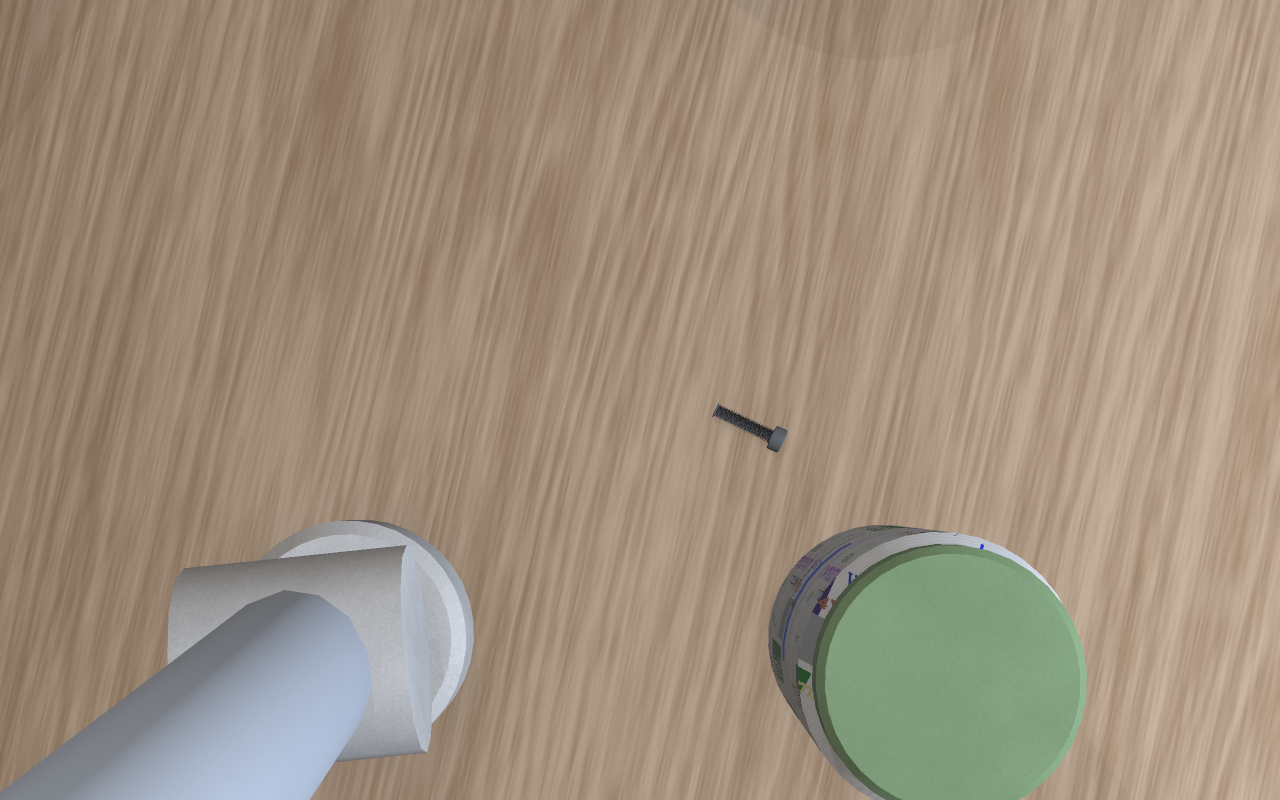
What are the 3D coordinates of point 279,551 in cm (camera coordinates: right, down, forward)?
(-10.6, 4.5, 58.3)

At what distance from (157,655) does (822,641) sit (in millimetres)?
242

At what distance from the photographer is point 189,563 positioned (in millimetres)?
616

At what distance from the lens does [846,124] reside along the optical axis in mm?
622

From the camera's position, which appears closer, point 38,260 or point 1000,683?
point 1000,683

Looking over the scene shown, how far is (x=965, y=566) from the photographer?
0.471 meters

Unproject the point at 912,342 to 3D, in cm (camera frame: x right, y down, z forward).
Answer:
(8.5, -1.8, 61.9)

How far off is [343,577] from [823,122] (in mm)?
225

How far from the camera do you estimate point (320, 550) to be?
58.1cm

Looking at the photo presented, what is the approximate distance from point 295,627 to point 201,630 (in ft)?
0.170

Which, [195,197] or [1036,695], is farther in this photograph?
[195,197]

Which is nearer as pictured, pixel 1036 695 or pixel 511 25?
pixel 1036 695

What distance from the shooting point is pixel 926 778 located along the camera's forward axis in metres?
0.468

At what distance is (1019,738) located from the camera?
0.469 metres

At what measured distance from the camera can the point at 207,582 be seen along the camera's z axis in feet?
1.641

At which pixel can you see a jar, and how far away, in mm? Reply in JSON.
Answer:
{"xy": [928, 664], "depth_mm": 470}

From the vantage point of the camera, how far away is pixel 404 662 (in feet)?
1.596

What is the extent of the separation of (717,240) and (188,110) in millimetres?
172
